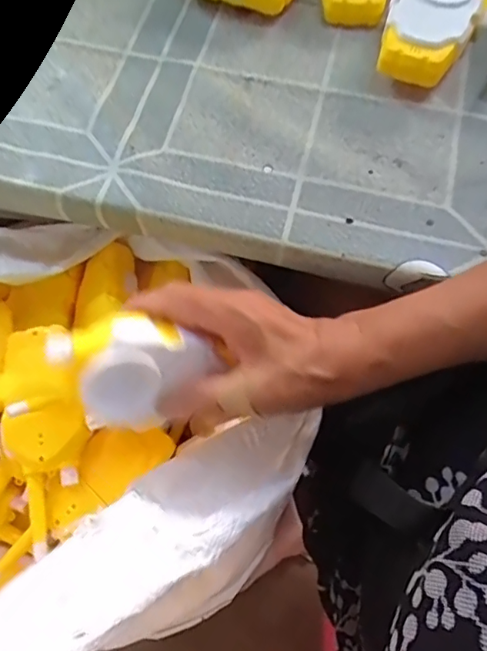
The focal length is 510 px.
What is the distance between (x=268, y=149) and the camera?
371 millimetres

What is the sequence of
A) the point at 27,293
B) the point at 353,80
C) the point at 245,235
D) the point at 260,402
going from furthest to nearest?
the point at 27,293 > the point at 353,80 > the point at 245,235 > the point at 260,402

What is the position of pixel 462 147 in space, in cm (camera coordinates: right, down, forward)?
(16.0, -13.0, 37.4)

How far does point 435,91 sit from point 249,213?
17.2 centimetres

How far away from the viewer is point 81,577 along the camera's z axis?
0.241 metres

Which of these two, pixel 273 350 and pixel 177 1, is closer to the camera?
pixel 273 350

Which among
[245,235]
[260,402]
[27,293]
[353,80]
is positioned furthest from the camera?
[27,293]

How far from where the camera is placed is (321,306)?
454 millimetres

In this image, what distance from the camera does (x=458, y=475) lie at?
0.944ft

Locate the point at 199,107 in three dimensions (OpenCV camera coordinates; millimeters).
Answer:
(-34, -167, 383)

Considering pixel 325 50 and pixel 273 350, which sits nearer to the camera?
pixel 273 350

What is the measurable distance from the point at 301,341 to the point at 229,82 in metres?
0.229

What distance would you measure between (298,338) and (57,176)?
214 millimetres

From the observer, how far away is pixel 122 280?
414 millimetres

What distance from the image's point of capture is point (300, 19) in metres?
0.412

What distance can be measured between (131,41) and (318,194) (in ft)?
0.662

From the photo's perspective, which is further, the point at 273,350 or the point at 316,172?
the point at 316,172

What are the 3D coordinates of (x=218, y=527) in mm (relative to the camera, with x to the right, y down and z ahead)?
(-15, 112, 290)

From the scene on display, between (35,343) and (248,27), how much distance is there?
308 mm

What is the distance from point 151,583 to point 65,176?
27.1 centimetres

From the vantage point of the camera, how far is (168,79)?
387 mm

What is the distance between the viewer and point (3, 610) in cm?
23.0

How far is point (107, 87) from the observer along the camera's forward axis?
383 millimetres
